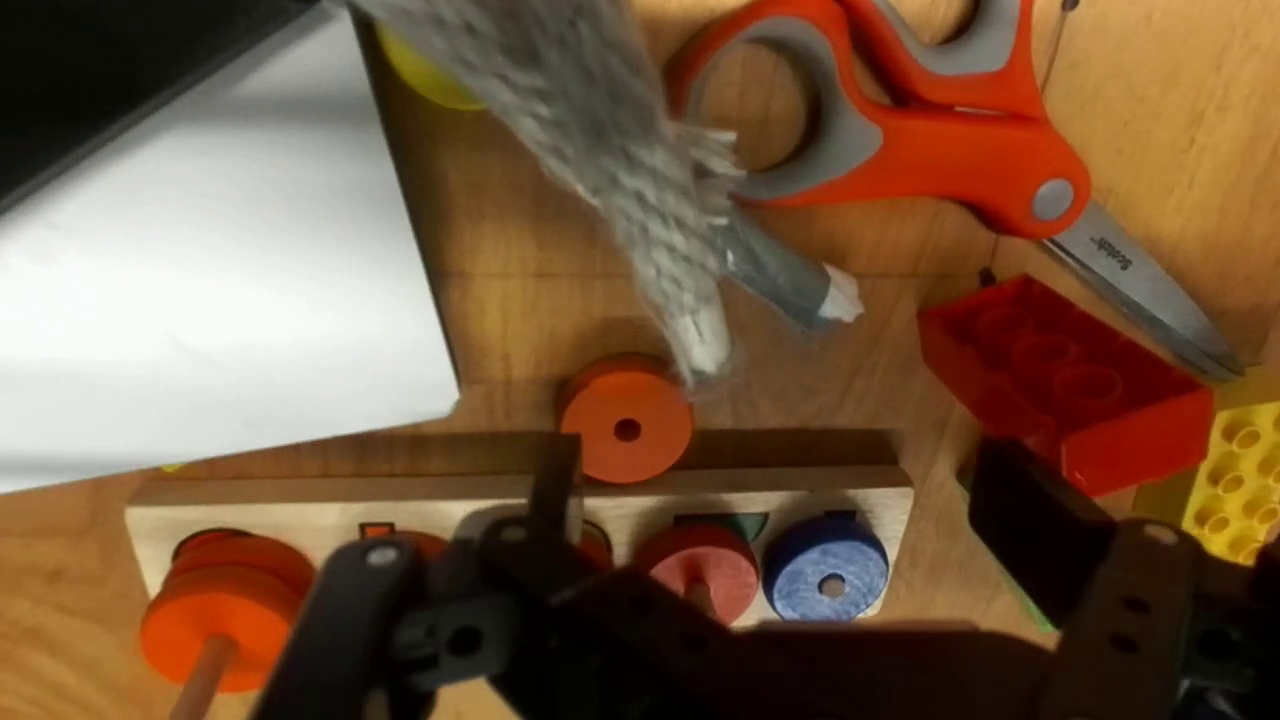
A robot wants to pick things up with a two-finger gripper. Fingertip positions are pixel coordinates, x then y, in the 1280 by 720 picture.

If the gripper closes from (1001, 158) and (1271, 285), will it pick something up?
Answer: No

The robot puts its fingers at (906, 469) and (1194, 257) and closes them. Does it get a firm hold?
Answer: Yes

